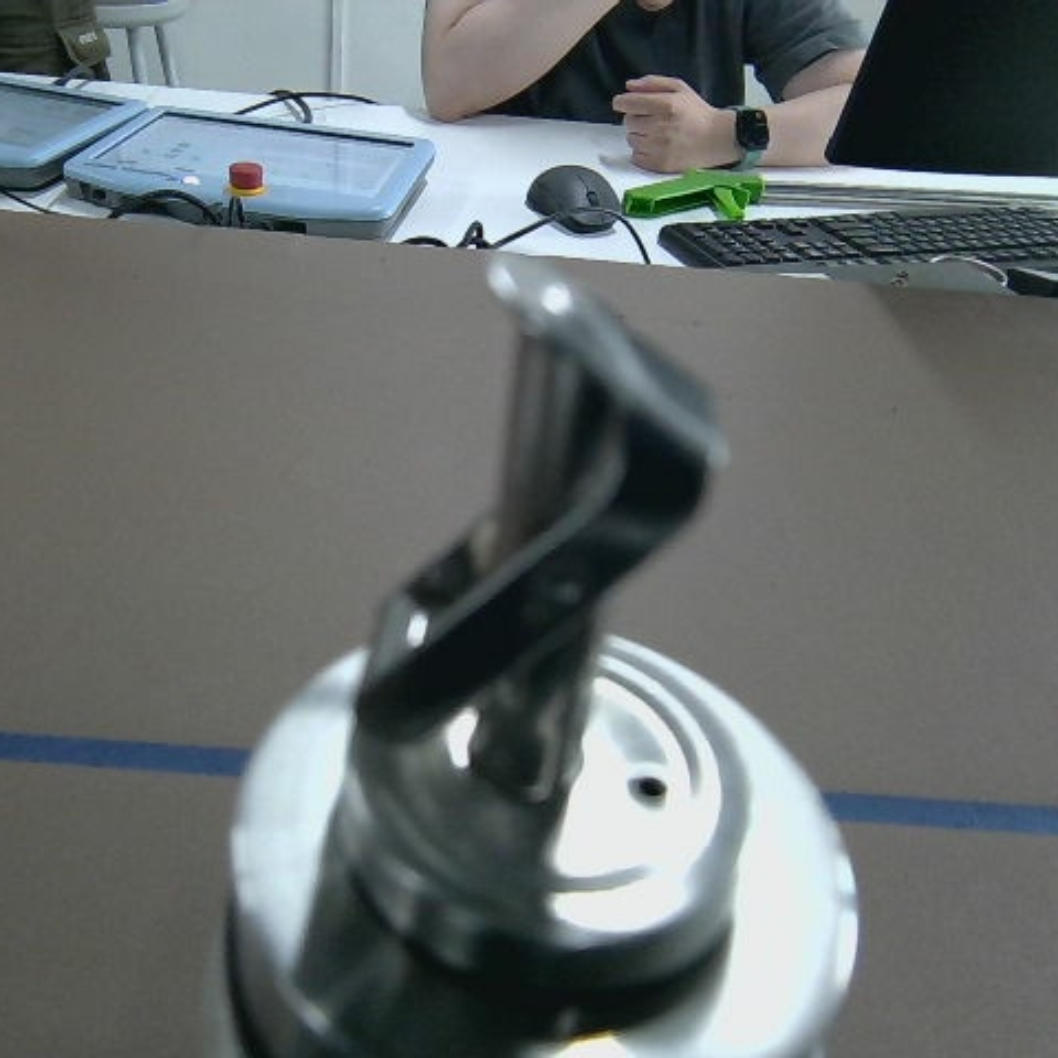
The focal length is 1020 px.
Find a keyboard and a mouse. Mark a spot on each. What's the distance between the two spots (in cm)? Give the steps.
Keyboard: pixel (902, 236), depth ≈ 93.3 cm
Mouse: pixel (578, 192), depth ≈ 94.9 cm
Gap across the image ≈ 29.8 cm
Depth gap = 94.9 - 93.3 = 1.6 cm
Distance = sqrt(gap across the image^2 + depth gap^2) = sqrt(29.8^2 + 1.6^2) = 29.8 cm
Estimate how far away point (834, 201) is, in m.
1.041
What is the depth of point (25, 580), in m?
0.350
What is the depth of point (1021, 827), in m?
0.298
